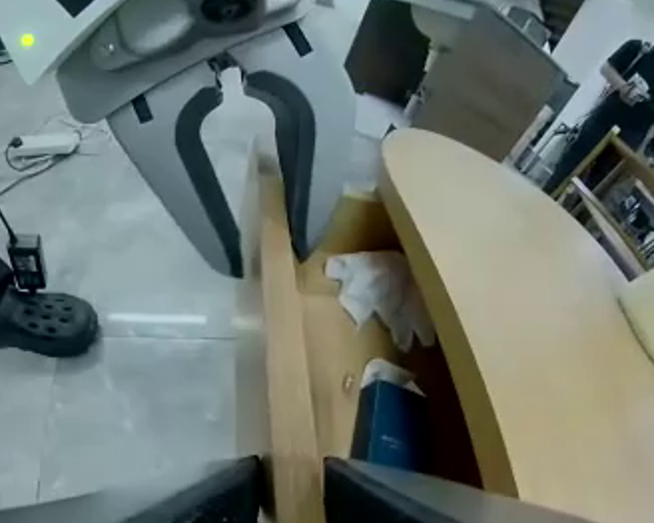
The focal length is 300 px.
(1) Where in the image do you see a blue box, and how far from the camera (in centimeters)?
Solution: (391, 428), 16.2 cm
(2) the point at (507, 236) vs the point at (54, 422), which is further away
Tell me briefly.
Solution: The more distant is the point at (54, 422).
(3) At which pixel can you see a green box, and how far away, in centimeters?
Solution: I don't see any green box in this image.
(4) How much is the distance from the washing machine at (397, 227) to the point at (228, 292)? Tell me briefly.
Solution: This photo doesn't show any washing machine.
